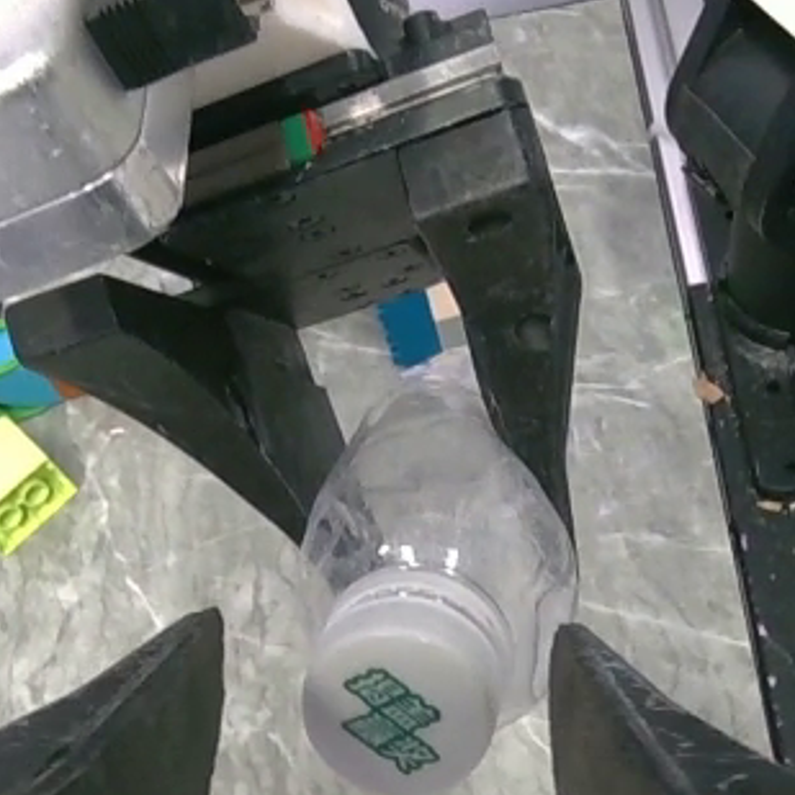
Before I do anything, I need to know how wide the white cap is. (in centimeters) Around 2.9 centimetres across.
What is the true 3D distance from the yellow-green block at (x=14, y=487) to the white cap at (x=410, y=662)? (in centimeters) Straight line: 36.8 centimetres.
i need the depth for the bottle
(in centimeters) Somewhere near 17.5 centimetres.
